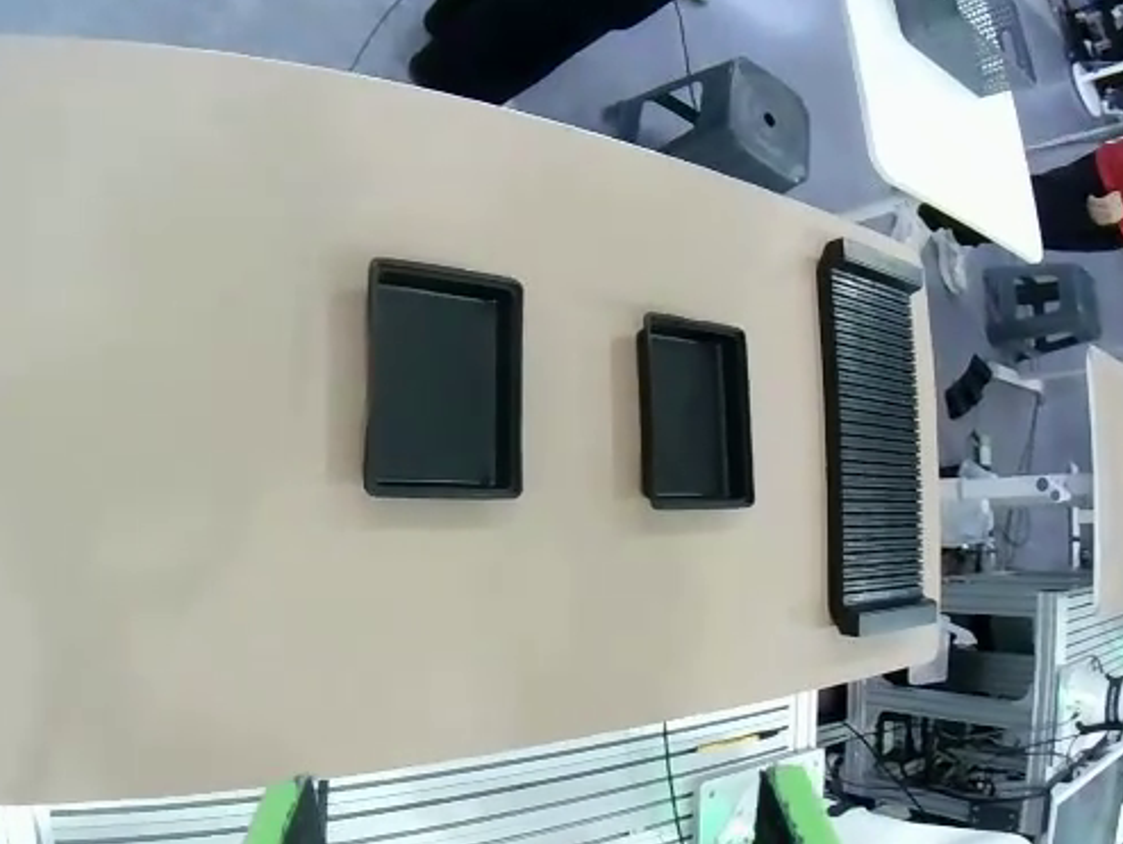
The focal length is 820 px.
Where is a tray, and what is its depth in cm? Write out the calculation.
Position in the image: (444, 326)
Endpoints: (443, 267), (443, 497)
Size in the image = 497 − 267 = 230 px
True size ≈ 19.0 cm
Distance from the camera = focal length × true size / size in the image = 820 × 19.0 / 230 = 67.7 cm
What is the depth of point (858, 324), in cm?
94.7
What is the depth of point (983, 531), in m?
2.590
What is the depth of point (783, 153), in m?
1.591
